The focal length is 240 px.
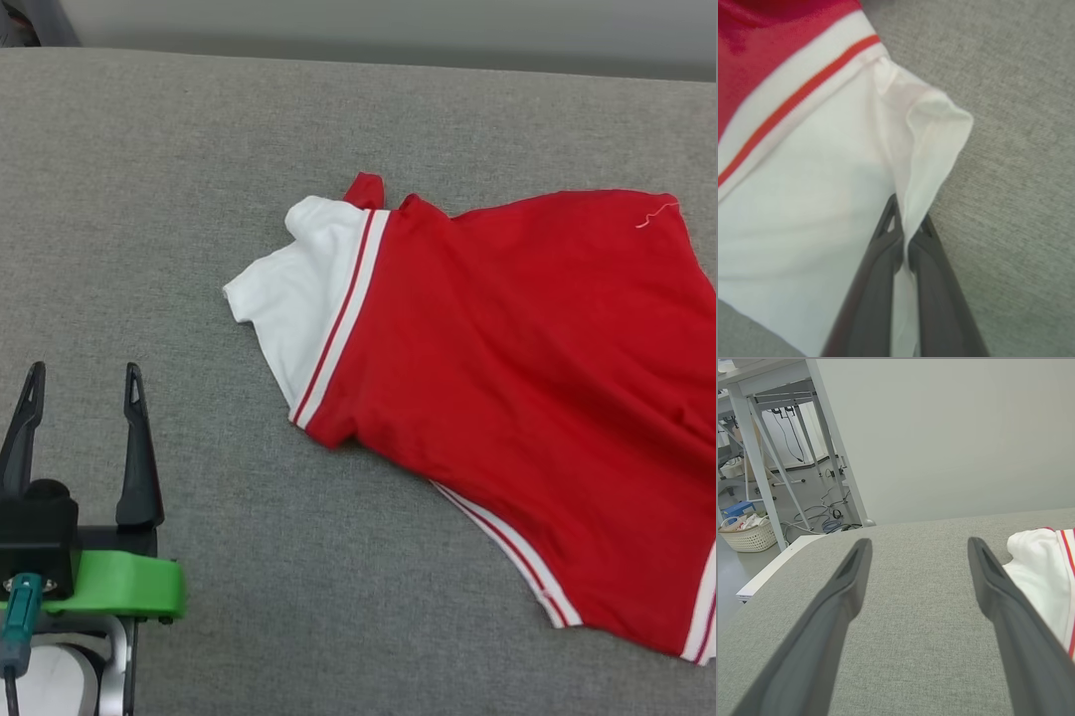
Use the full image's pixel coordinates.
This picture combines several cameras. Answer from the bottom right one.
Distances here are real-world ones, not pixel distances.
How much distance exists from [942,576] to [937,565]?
2.4 cm

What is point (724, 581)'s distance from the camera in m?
1.248

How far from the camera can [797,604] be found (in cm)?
33.5

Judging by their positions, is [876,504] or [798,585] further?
[876,504]

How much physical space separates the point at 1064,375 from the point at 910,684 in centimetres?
59.8

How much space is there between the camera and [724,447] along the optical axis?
218.8cm

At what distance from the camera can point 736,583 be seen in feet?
3.959

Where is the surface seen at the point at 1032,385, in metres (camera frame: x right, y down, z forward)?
(0.280, -0.315, 0.465)

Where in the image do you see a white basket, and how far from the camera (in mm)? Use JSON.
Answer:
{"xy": [747, 534], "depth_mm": 1306}

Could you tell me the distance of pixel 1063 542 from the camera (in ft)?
0.819

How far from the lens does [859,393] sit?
1.902 ft

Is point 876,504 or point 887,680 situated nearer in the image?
point 887,680

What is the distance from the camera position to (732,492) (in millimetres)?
2601

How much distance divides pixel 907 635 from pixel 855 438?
0.562 meters

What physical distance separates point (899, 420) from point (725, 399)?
3.070ft

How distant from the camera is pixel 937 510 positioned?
702 millimetres

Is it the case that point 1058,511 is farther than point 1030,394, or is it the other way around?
point 1030,394

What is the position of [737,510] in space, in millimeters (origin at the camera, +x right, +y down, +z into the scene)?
(-971, -165, 1500)
